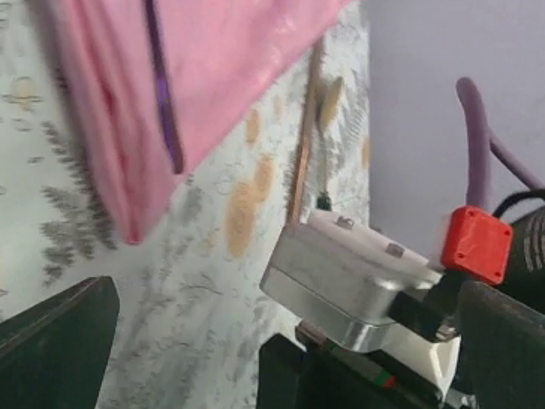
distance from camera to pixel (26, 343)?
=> 10.2cm from the camera.
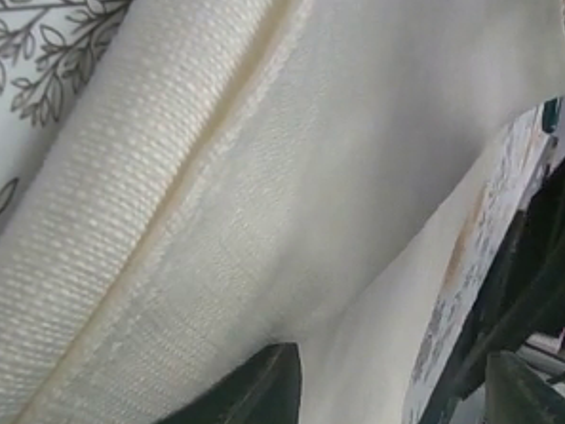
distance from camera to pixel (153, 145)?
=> 7.8cm from the camera.
